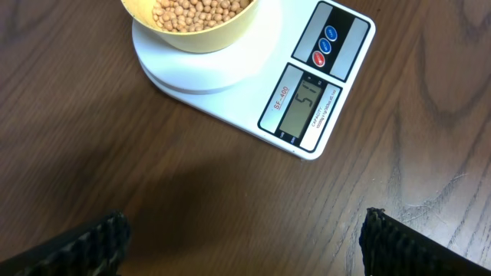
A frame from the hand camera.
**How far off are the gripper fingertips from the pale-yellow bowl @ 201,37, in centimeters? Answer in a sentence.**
The pale-yellow bowl @ 201,37 lies roughly 14.2 cm from the fingertips.

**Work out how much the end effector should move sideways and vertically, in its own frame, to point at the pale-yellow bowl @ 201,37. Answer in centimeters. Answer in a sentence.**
Aligning the claw with the pale-yellow bowl @ 201,37 in the end effector's frame takes 3.3 cm to the left and 5.8 cm up.

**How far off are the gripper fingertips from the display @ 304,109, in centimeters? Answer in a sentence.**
The display @ 304,109 lies roughly 14.9 cm from the fingertips.

